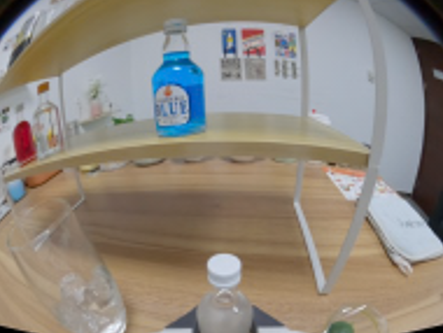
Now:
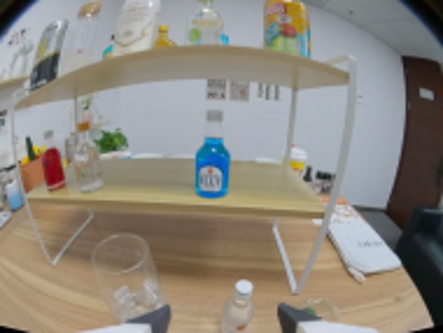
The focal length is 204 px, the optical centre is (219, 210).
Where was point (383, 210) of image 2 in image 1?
[410, 195]
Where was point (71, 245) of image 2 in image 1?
[55, 230]
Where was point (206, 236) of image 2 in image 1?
[206, 213]
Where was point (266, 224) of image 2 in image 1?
[286, 198]
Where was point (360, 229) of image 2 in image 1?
[398, 206]
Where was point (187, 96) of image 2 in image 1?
hidden
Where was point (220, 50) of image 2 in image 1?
out of view
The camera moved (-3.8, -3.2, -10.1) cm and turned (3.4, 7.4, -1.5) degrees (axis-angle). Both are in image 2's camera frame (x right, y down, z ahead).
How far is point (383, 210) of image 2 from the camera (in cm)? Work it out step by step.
Same point in image 1: (410, 195)
Lens distortion: too large to triangulate
Estimated depth ≈ 223.3 cm
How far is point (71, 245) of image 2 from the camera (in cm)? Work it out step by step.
Same point in image 1: (55, 230)
Lens distortion: too large to triangulate
Estimated depth ≈ 36.5 cm
